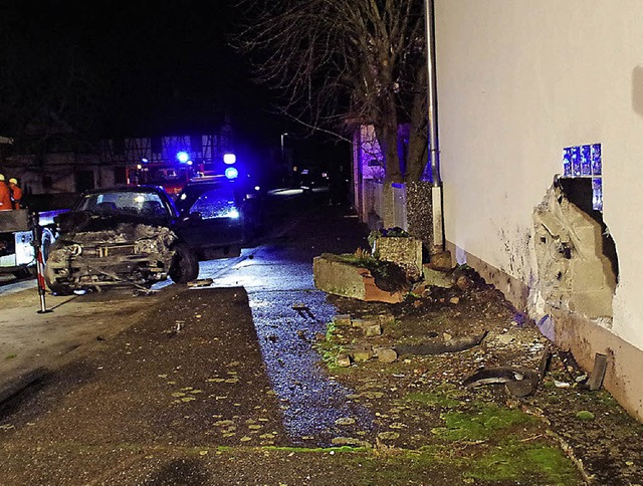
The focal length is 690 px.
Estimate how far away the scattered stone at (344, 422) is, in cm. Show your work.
Opposite edges: (334, 422), (354, 420)
True size ~ 15.5 cm
Size in pixels = sqrt((354 - 334)**2 + (422 - 420)**2) = 20 px
Depth = focal length * true size / size in pixels = 690 * 15.5 / 20 = 534.8 cm
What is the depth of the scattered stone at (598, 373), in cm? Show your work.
Opposite edges: (603, 353), (592, 390)
True size ~ 28.6 cm
Size in pixels = sqrt((603 - 592)**2 + (390 - 353)**2) = 39 px
Depth = focal length * true size / size in pixels = 690 * 28.6 / 39 = 506.0 cm
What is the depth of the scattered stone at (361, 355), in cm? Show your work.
Opposite edges: (351, 354), (372, 354)
True size ~ 20.4 cm
Size in pixels = 372 - 351 = 21 px
Depth = focal length * true size / size in pixels = 690 * 20.4 / 21 = 670.3 cm
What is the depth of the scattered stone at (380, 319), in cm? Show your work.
Opposite edges: (369, 323), (394, 317)
True size ~ 32.3 cm
Size in pixels = sqrt((394 - 369)**2 + (323 - 317)**2) = 26 px
Depth = focal length * true size / size in pixels = 690 * 32.3 / 26 = 857.2 cm
